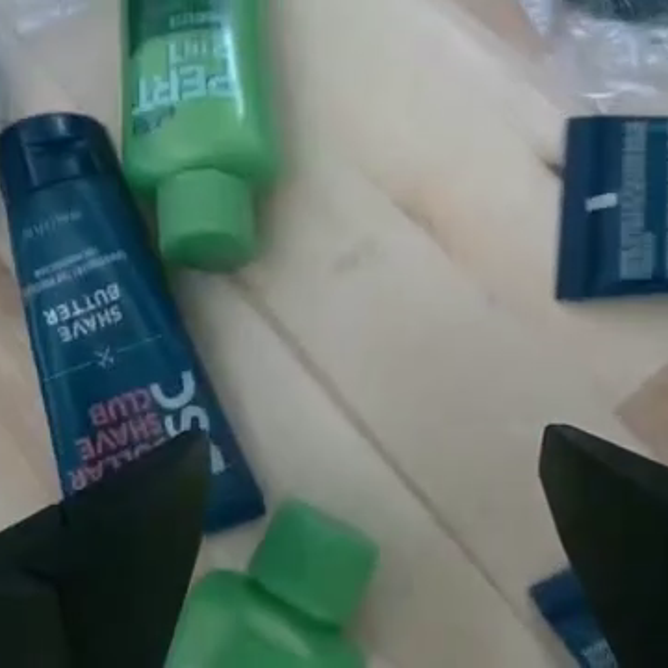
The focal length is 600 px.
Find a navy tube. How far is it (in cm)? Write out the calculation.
Position in the image: (125, 383)
Edge pixels: (35, 363), (174, 304)
Span in pixels = √((174 − 35)² + (363 − 304)²) = 151 px
Real span ≈ 3.4 cm
Depth = focal length × real span ÷ span in pixels = 600 × 3.4 ÷ 151 = 13.5 cm
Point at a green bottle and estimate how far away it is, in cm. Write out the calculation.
Position in the image: (199, 114)
Edge pixels: (124, 136), (274, 133)
Span in pixels = √((274 − 124)² + (136 − 133)²) = 150 px
Real span ≈ 3.6 cm
Depth = focal length × real span ÷ span in pixels = 600 × 3.6 ÷ 150 = 14.4 cm
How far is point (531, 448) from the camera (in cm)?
12.9
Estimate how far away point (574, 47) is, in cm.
15.0
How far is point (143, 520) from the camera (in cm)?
7.6
